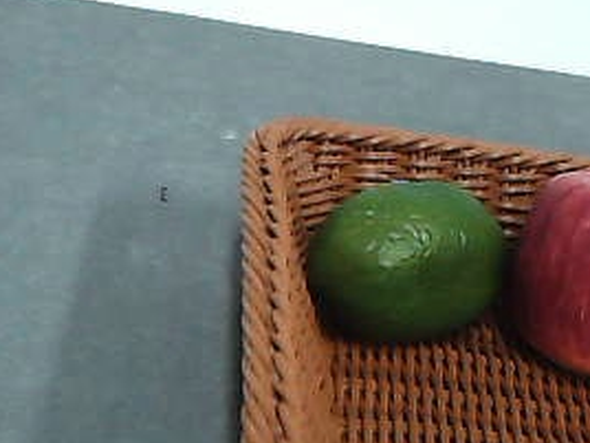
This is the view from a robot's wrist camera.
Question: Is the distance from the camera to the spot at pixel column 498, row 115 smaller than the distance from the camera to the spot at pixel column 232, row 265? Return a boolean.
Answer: False

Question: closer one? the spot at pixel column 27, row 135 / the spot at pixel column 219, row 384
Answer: spot at pixel column 219, row 384

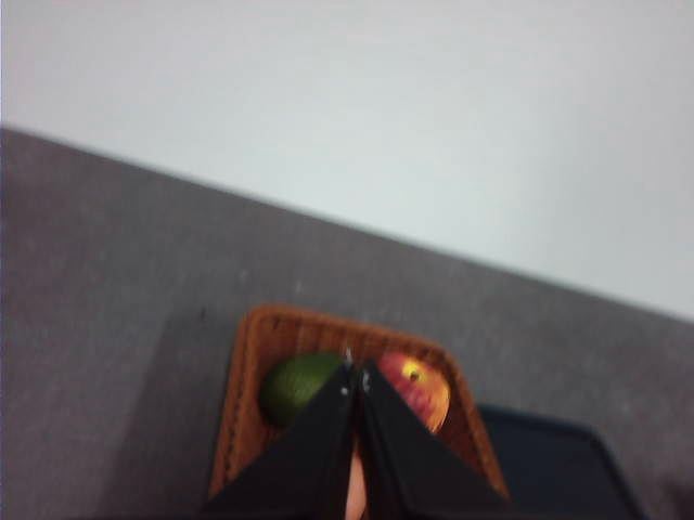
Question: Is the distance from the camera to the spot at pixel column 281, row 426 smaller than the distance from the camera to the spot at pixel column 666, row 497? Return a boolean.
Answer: True

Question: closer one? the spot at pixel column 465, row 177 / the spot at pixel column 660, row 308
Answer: spot at pixel column 465, row 177

